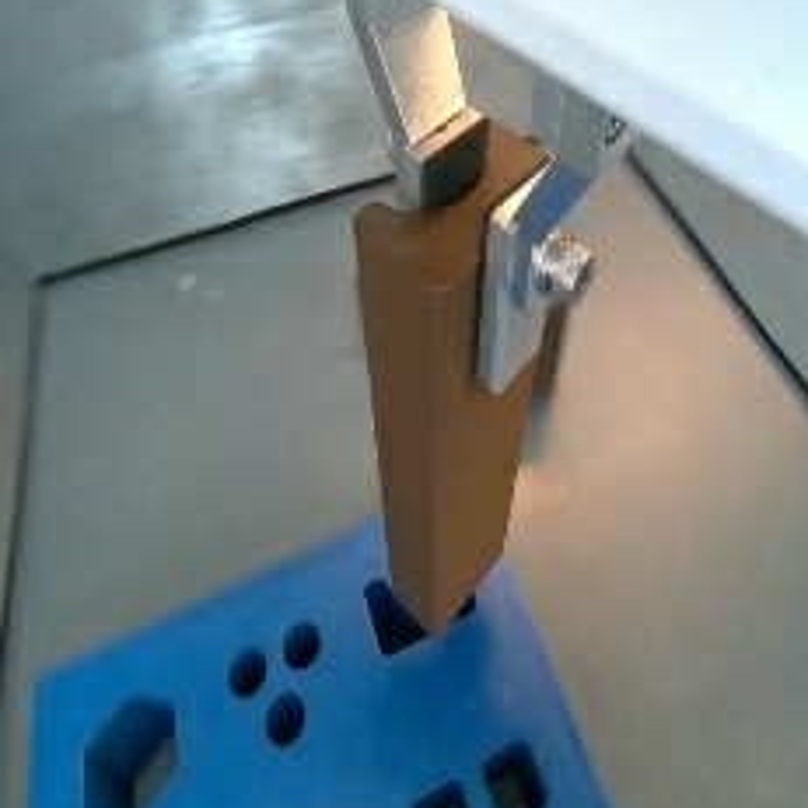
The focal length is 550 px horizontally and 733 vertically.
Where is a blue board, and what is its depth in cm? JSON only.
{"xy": [278, 722], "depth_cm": 25.9}
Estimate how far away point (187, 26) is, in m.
0.434
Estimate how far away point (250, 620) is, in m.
0.271
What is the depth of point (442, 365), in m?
0.143
